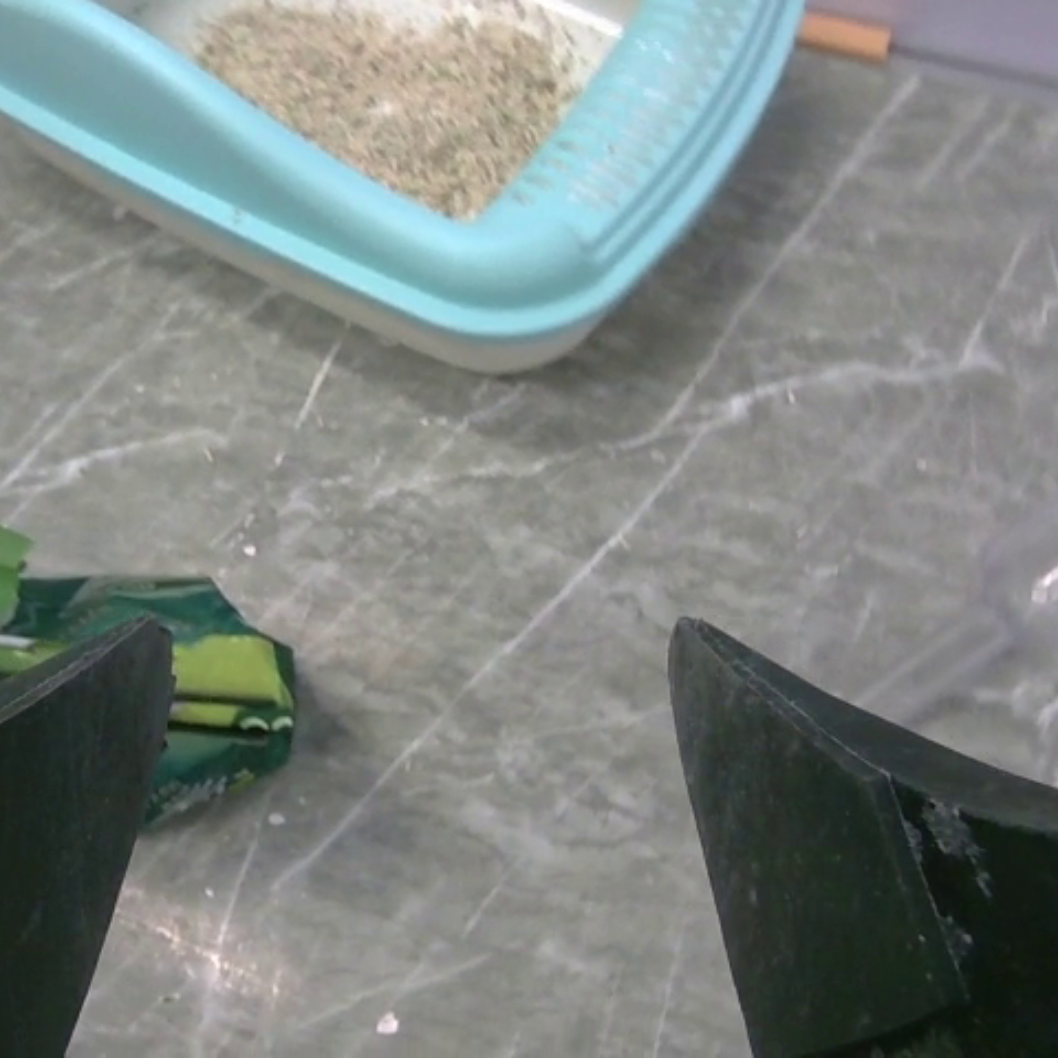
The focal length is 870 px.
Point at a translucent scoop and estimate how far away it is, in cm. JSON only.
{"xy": [1056, 583], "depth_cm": 44.0}
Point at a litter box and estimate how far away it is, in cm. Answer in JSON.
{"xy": [499, 292], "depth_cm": 40.3}
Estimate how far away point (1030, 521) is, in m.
0.452
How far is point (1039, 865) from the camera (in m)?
0.055
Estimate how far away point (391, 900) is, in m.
0.412
